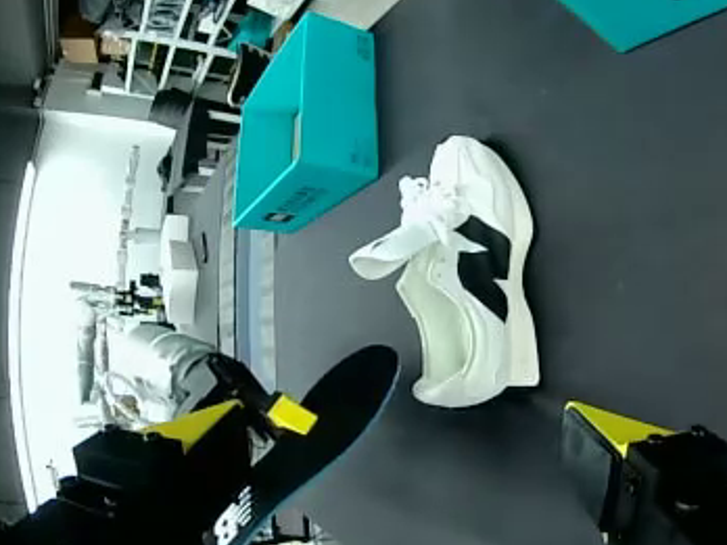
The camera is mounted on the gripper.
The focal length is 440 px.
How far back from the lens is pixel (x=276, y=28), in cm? 352.1cm
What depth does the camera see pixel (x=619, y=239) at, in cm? 33.7cm
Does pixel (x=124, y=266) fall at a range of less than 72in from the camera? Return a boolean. false
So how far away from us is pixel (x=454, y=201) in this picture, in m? 0.425m
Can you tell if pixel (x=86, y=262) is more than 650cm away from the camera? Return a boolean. false
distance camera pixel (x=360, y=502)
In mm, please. 688mm
